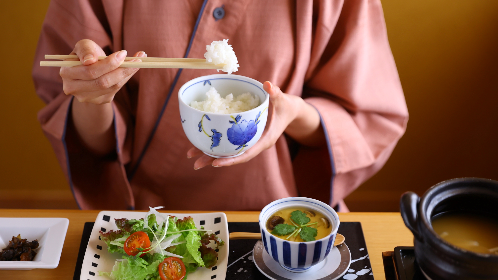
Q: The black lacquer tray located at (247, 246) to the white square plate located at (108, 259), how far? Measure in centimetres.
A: around 17.5 centimeters
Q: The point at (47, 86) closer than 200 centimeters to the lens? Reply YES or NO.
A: YES
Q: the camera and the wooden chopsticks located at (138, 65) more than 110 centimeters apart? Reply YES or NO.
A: NO
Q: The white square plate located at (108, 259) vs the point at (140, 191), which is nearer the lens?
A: the white square plate located at (108, 259)
